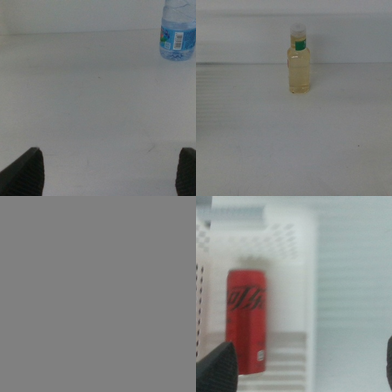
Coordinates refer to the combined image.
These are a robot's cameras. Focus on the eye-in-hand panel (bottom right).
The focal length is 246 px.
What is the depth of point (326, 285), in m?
0.396
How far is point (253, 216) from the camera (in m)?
0.262
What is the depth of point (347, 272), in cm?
40.1
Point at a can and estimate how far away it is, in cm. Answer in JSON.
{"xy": [246, 324], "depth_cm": 30.0}
